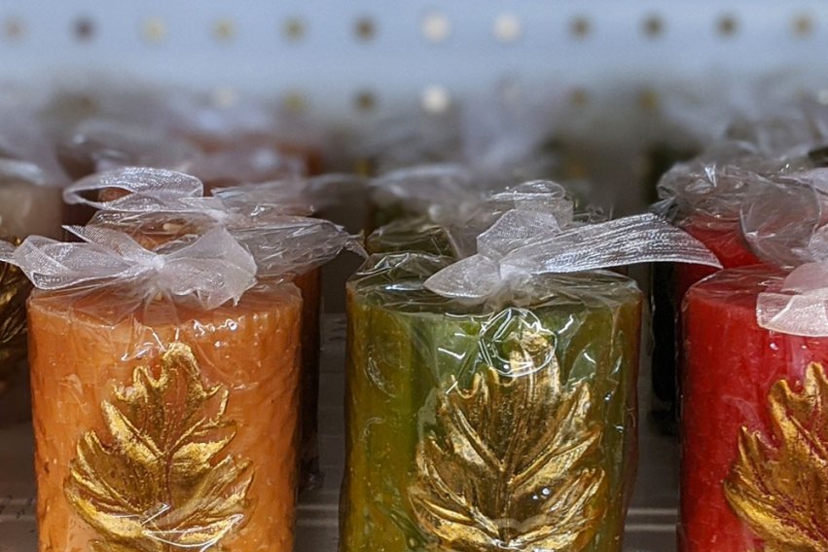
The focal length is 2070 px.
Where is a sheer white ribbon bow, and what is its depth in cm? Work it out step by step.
Position in the image: (561, 251)
Edge pixels: (425, 281), (704, 245)
Apparent size = sqrt((704 - 425)^2 + (281 - 245)^2) = 281 px
Real size ≈ 7.2 cm
Depth = focal length * real size / apparent size = 2070 * 7.2 / 281 = 53.0 cm
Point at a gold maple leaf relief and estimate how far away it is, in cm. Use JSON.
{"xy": [510, 481], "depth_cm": 50.8}
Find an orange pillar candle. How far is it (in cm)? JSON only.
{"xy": [162, 427], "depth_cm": 50.9}
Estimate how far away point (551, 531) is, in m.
0.513
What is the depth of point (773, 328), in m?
0.501
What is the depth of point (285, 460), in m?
0.537
